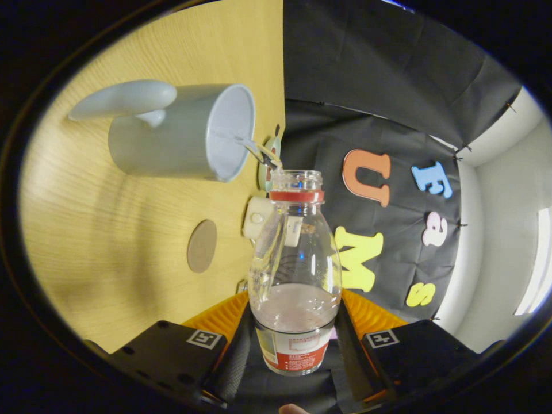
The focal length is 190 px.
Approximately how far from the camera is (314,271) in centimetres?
9.6

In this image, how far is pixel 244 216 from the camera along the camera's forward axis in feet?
1.740

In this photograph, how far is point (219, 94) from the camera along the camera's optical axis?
2.61 inches

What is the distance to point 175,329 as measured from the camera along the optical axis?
65mm

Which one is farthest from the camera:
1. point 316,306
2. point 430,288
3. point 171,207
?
point 430,288

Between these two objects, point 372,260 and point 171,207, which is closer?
point 171,207

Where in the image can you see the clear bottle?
[294,270]

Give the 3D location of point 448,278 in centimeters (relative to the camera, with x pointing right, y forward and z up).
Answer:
(126.0, 84.6, -59.7)

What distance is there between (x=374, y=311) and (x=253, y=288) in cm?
7.8

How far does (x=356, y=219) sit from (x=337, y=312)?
2.779 feet

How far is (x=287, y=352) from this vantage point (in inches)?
3.69

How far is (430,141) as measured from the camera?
103.2cm

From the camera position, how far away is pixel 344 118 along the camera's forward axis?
38.96 inches

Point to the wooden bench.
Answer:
[93, 241]

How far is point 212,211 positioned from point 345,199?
717 mm

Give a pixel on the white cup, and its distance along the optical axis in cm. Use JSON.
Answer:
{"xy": [182, 138], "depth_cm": 7.0}

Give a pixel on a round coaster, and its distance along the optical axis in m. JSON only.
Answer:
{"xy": [202, 246], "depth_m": 0.312}

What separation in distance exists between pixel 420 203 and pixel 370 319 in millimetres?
1196

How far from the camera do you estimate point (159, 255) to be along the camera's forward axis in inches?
7.81

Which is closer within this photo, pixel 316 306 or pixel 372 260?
pixel 316 306

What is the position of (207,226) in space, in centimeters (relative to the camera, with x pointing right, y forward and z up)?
(-12.4, 32.5, -4.0)
